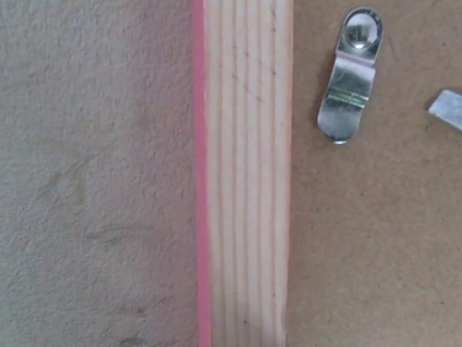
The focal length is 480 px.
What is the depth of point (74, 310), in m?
0.098
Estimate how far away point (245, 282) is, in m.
0.081
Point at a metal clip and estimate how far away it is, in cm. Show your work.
Location: (350, 84)
Edge pixels: (334, 141), (369, 9)
Span in the image = √((369 - 334)² + (141 - 9)²) = 137 px
Actual span ≈ 2.4 cm
Distance = focal length × actual span / span in the image = 480 × 2.4 / 137 = 8.4 cm
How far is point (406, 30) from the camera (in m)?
0.087
